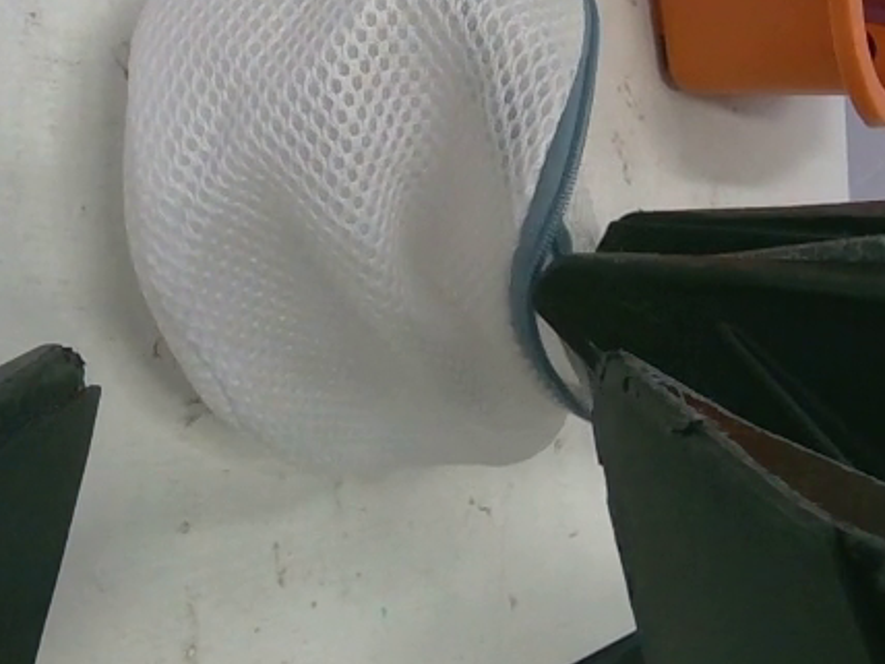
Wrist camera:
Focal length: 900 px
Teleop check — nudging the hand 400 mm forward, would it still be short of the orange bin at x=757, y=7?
no

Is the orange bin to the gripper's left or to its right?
right

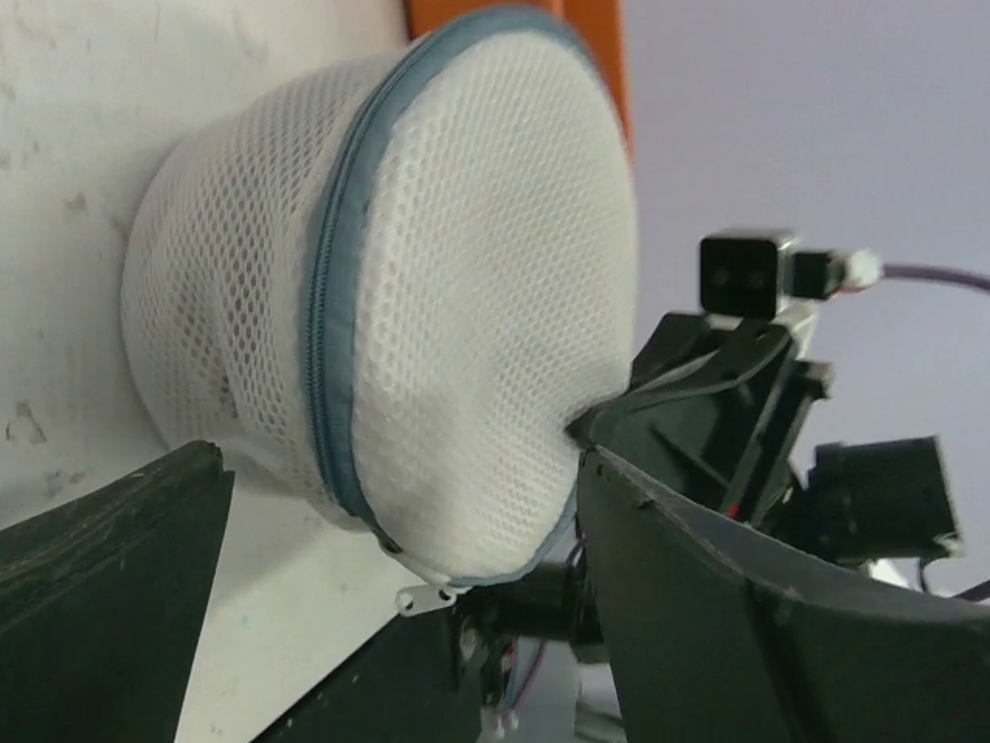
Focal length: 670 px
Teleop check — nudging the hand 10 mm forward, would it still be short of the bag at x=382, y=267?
yes

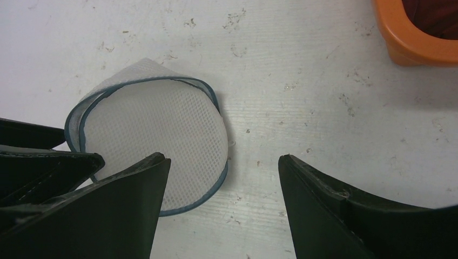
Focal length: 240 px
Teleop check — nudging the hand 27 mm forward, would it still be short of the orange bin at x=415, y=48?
yes

